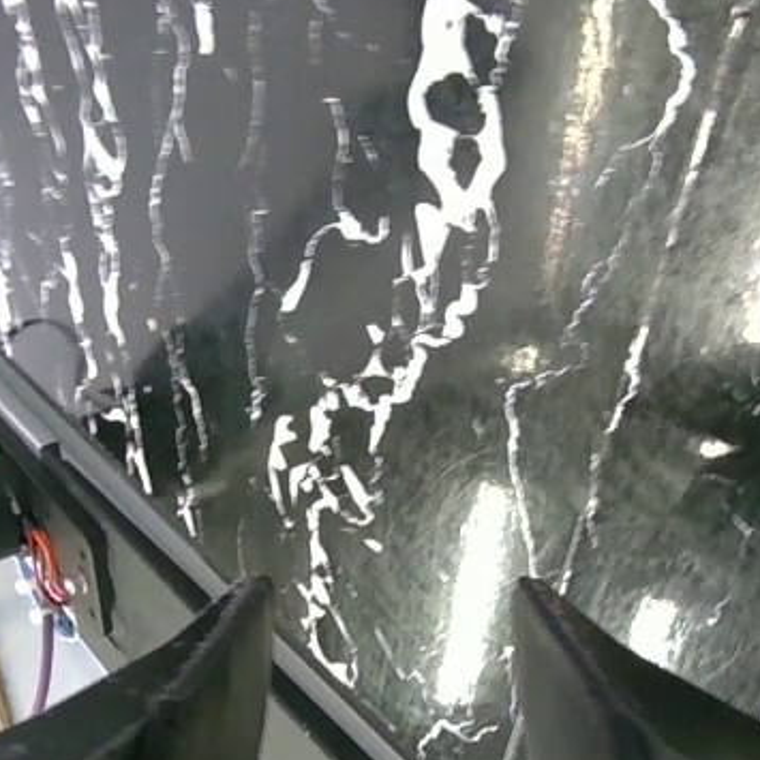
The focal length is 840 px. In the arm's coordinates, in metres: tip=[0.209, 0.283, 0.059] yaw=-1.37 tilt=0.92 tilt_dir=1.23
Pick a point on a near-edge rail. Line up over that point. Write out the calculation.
Near-edge rail: pixel (135, 587)
Where the gripper would land: (560, 515)
Error right in the picture ≈ -0.236 m
Error up in the picture ≈ -0.127 m
Picture right, in the arm's axes = (cos(yaw), sin(yaw)) = (cos(-1.37), sin(-1.37)) = (0.199, -0.980)
Picture up, in the arm's axes = (-sin(yaw), cos(yaw)) = (0.980, 0.199)
Move = error right × picture right + error up × picture up = -0.236 × (0.199, -0.980) + (-0.127) × (0.980, 0.199) = (-0.171, 0.206) m
Goal = tip + move = (0.209, 0.283) + (-0.171, 0.206) = (0.038, 0.489) m
Distance to move = √((-0.171)² + 0.206²) = 0.268 m
Lined up already (within 0.02 m)? 0.268 ≥ 0.02, so no
